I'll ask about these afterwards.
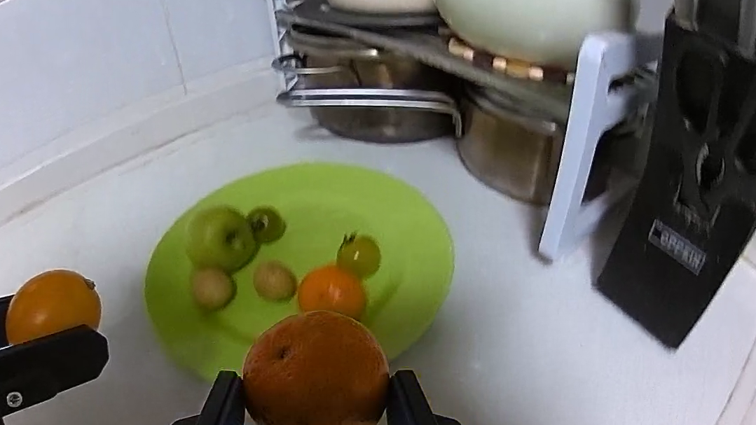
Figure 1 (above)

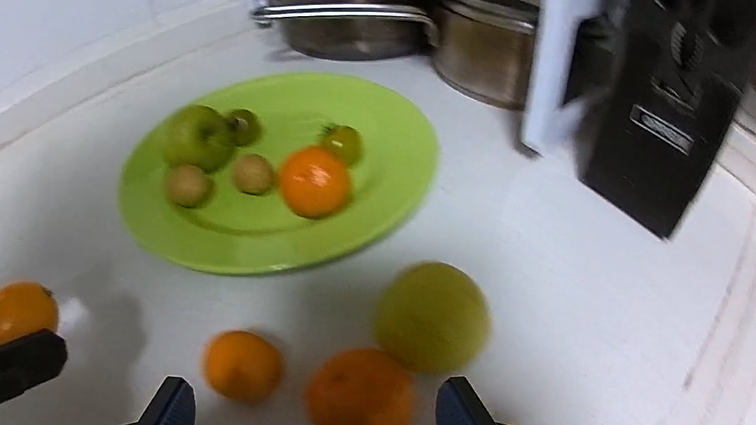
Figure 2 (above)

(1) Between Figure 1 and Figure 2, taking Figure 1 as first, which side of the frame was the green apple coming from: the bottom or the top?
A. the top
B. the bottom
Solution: B
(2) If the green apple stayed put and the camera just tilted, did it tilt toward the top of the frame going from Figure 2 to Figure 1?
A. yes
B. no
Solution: A
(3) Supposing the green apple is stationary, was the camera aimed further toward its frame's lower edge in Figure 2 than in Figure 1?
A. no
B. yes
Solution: B
